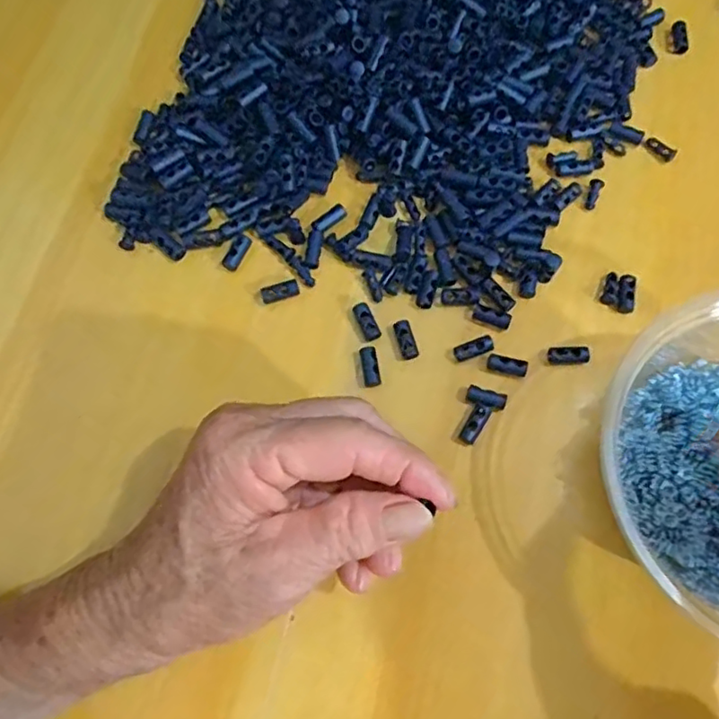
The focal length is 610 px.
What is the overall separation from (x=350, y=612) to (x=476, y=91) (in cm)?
26.3

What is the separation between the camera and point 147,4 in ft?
1.200

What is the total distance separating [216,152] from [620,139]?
0.214m

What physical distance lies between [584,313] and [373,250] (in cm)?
10.9

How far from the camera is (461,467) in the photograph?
0.275 meters

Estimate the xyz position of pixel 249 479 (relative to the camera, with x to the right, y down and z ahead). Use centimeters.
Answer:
(-3.6, 3.9, 20.2)

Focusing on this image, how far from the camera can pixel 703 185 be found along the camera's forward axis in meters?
0.318

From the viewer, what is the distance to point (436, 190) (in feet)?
1.025

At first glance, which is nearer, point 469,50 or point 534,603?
point 534,603

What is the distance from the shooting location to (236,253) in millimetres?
308

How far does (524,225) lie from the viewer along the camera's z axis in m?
0.306

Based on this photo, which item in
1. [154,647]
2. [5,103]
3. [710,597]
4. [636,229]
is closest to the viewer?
[154,647]

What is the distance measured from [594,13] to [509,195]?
0.135 meters

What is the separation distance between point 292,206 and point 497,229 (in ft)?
0.342

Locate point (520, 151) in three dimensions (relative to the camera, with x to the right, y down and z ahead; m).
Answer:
(0.085, -0.109, 0.318)

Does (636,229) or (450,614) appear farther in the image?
(636,229)

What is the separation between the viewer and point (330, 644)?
9.83 inches

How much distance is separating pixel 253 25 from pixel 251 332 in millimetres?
172

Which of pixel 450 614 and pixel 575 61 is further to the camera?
pixel 575 61

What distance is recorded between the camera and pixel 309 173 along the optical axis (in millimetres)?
314

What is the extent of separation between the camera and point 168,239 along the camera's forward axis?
1.019ft

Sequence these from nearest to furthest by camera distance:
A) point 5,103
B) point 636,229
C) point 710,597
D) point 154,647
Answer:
1. point 154,647
2. point 710,597
3. point 636,229
4. point 5,103

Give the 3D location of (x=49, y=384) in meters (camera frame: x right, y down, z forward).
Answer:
(-0.146, 0.012, 0.295)
